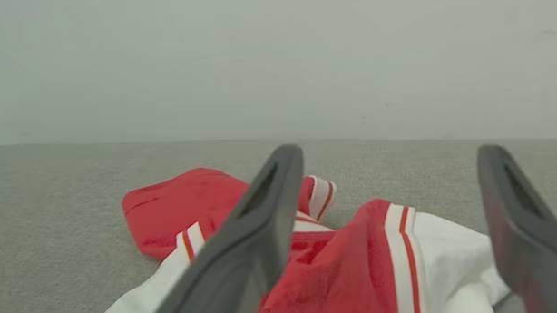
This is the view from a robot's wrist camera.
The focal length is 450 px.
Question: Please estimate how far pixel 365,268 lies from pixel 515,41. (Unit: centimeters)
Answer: 48.6 cm.

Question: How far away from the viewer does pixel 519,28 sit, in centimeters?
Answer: 53.5 cm.

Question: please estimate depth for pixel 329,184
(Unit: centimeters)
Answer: 29.6 cm.

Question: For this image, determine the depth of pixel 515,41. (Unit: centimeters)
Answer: 54.3 cm.

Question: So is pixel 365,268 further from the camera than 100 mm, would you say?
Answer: Yes.

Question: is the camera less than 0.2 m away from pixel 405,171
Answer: No.

